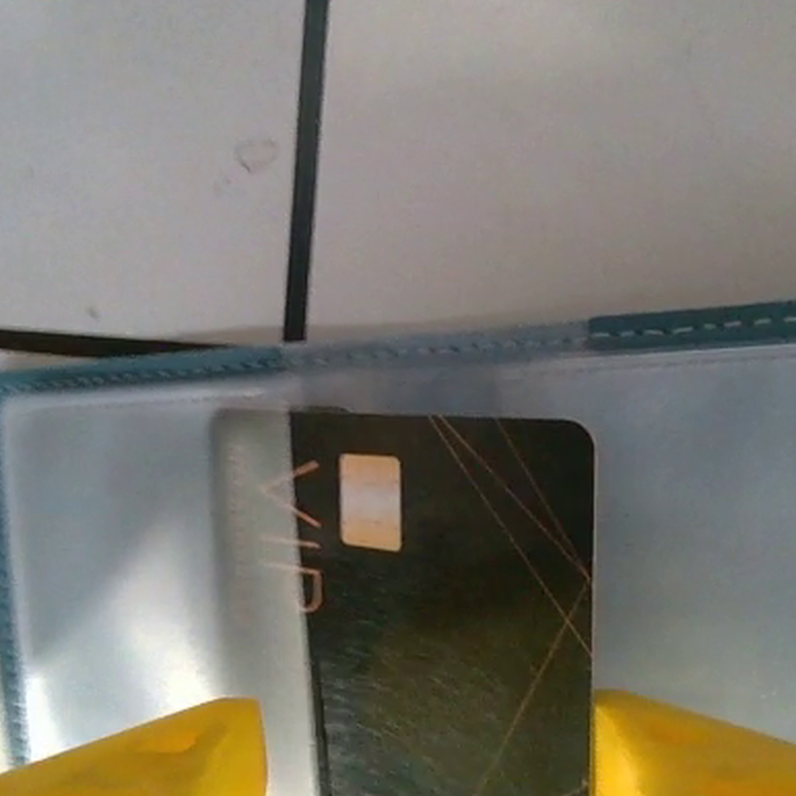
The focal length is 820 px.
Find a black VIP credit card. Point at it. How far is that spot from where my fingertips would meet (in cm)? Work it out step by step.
Where the fingertips would meet: at (415, 740), depth ≈ 9.3 cm
Black VIP credit card: at (446, 528), depth ≈ 10.5 cm
Ahead = object depth - fingertip depth = 10.5 - 9.3 = 1.2 cm
Right of the fingertips ≈ 0.4 cm
Down from the fingertips ≈ -2.3 cm
Distance = √(ahead² + right² + down²) = √(1.2² + 0.4² + (-2.3)²) = 2.6 cm
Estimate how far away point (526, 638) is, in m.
0.10
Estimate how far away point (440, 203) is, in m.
0.11
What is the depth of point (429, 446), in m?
0.11
